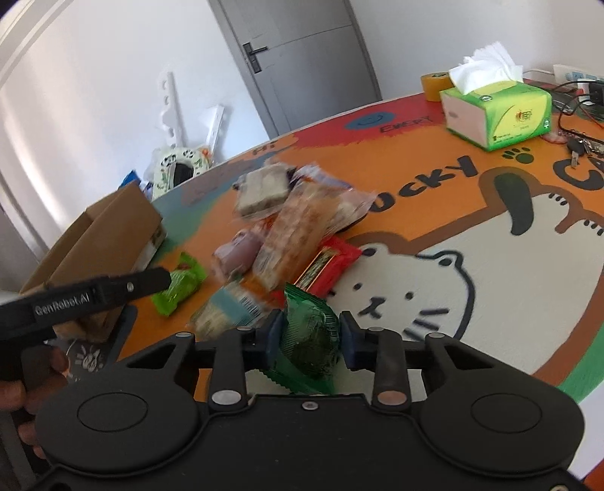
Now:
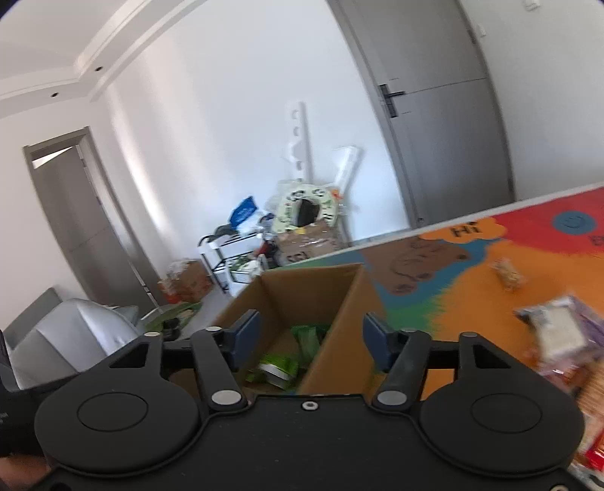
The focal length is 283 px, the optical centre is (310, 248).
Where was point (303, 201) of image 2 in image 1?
[177, 165]
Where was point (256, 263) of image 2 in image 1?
hidden
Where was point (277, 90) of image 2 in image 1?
[147, 64]
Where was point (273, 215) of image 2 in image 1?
[151, 184]
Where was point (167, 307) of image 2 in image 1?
hidden
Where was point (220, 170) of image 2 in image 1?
[102, 151]
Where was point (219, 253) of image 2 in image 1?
hidden
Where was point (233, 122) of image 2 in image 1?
[109, 102]
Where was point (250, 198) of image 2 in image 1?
[133, 172]
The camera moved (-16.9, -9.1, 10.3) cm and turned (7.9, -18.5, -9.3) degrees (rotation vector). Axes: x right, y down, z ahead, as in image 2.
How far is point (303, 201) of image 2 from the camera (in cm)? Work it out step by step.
In image 1: (177, 165)
Lens distortion: too large to triangulate
Depth by eye ≈ 171.7 cm
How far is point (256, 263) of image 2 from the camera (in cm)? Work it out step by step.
In image 1: hidden, so can't triangulate
Depth by eye ≈ 182.9 cm
